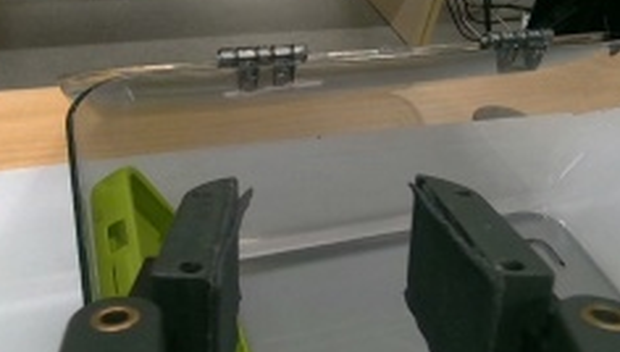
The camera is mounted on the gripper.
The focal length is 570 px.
The camera sees the spot at pixel [521, 206] at a depth of 30.2 centimetres.
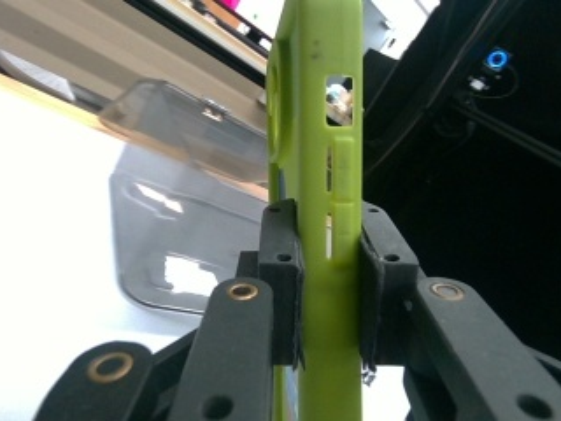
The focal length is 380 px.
The camera sees the spot at pixel [11, 35] at a depth of 117.1 centimetres.
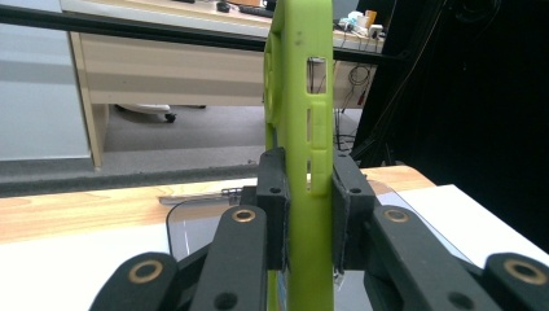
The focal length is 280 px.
The camera sees the spot at pixel [109, 71] at a depth of 115.3 centimetres.
